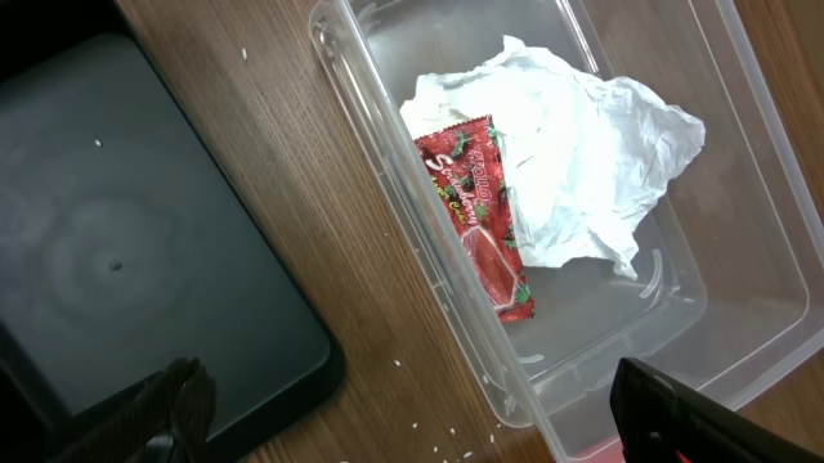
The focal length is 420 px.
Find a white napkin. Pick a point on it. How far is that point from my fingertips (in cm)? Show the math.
Where the fingertips would meet: at (408, 380), depth ≈ 9.5 cm
White napkin: at (599, 143), depth ≈ 29.0 cm
Forward = object depth - fingertip depth = 29.0 - 9.5 = 19.5 cm
Right of the fingertips ≈ 13.1 cm
Down from the fingertips ≈ -9.6 cm
Distance = √(forward² + right² + down²) = √(19.5² + 13.1² + (-9.6)²) = 25.4 cm
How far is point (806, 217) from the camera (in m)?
0.225
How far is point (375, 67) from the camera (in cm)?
18.1
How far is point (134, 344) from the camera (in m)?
0.260
